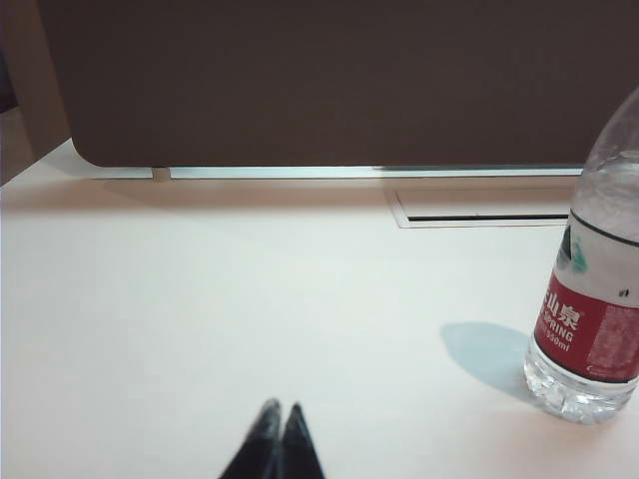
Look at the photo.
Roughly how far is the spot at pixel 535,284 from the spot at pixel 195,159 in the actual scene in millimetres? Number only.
445
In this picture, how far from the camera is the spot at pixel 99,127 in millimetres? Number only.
583
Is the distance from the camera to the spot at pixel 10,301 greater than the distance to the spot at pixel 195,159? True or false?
False.
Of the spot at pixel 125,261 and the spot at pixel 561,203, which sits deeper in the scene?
spot at pixel 561,203
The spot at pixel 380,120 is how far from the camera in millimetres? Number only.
596
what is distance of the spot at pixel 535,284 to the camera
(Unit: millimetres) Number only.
419
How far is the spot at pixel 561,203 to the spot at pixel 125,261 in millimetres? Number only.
517
